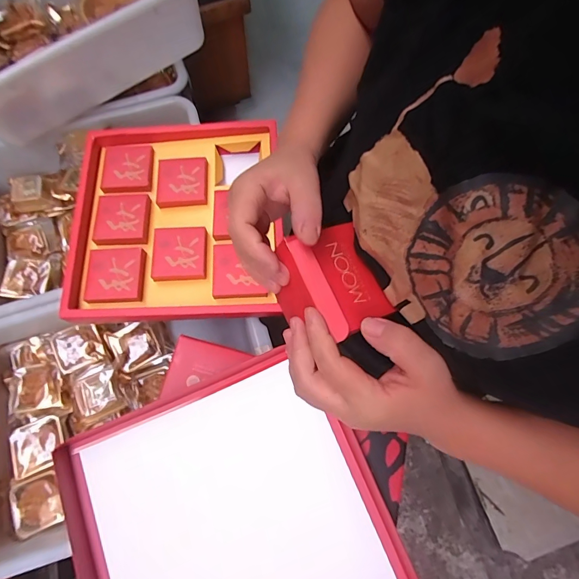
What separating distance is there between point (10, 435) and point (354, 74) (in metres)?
0.75

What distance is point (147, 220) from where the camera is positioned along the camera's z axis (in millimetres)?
619

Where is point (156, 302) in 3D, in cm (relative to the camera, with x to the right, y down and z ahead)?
(-21.7, 2.0, 60.0)

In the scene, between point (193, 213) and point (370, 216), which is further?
point (193, 213)

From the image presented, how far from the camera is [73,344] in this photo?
663 millimetres

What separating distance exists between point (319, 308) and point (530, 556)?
3.401 feet

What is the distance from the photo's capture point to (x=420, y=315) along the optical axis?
27.9 cm

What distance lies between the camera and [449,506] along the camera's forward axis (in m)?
1.11

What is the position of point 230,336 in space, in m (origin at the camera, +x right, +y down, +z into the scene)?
(-0.118, 0.091, 0.742)

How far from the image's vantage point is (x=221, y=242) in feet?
2.02

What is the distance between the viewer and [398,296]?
29.1 centimetres

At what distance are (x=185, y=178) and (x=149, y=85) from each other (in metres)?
0.35

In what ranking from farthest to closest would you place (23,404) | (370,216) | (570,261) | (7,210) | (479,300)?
(7,210), (23,404), (370,216), (479,300), (570,261)

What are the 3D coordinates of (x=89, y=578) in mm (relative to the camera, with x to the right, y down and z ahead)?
(-250, 357, 483)

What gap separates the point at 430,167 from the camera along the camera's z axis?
225 mm

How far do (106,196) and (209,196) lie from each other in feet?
0.60

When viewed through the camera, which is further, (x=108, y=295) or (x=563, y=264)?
(x=108, y=295)

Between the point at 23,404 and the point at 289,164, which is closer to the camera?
the point at 289,164

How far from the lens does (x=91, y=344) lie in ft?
2.21

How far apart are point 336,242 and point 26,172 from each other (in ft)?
2.77

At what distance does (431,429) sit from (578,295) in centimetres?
13.8

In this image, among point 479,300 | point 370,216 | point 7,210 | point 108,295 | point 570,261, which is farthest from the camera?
point 7,210

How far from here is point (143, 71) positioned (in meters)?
0.70
